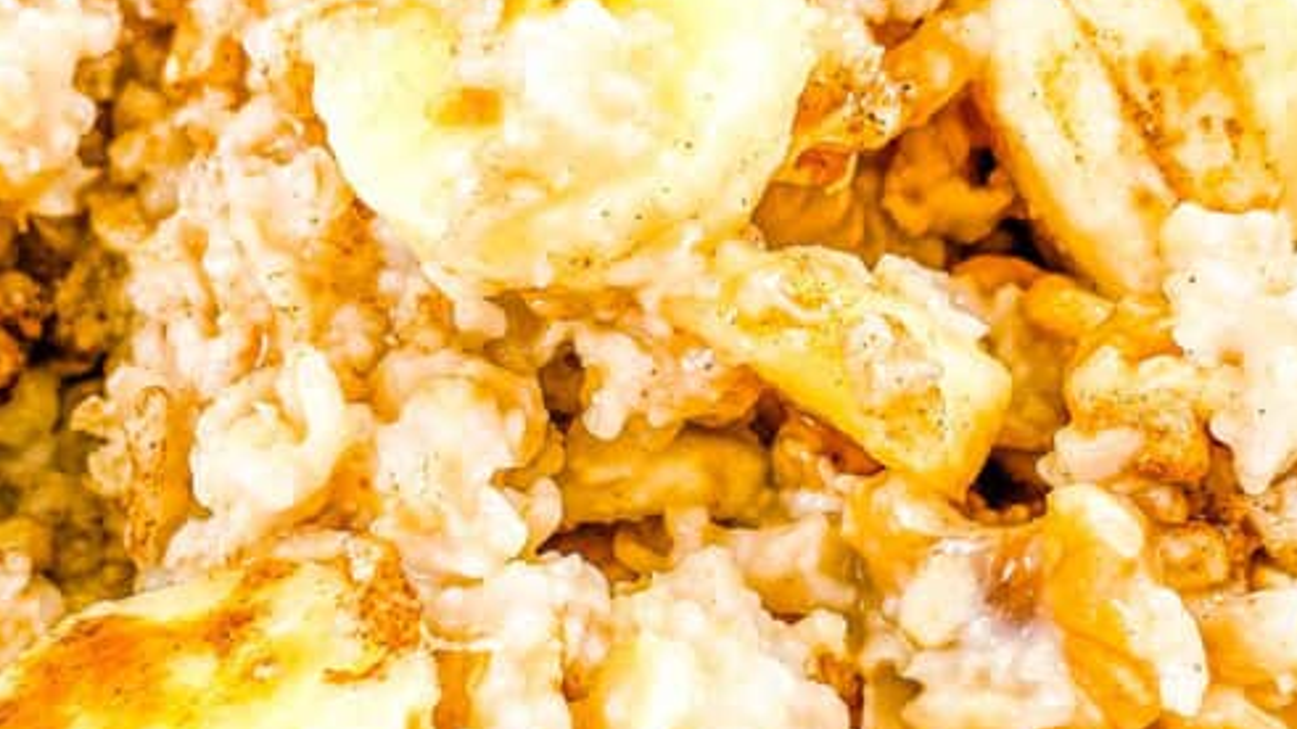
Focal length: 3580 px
Operator: How much distance separates the camera from the banana slice at x=563, y=69?
Robot: Somewhere near 21.9 centimeters.
Operator: How much distance separates the camera from the spot at pixel x=939, y=666?
Robot: Somewhere near 22.6 centimeters.
Operator: How much distance separates the camera from the spot at pixel x=225, y=513?
Robot: Somewhere near 22.5 centimeters.
Operator: How much distance separates the camera from the spot at pixel x=484, y=445?
Robot: Somewhere near 22.6 centimeters.
Operator: How much distance separates the camera from the spot at pixel x=368, y=563?
Robot: Somewhere near 22.2 centimeters.
Operator: How distant is the banana slice at x=563, y=69 from the spot at pixel x=484, y=445?
Robot: Estimated: 2.5 centimeters.
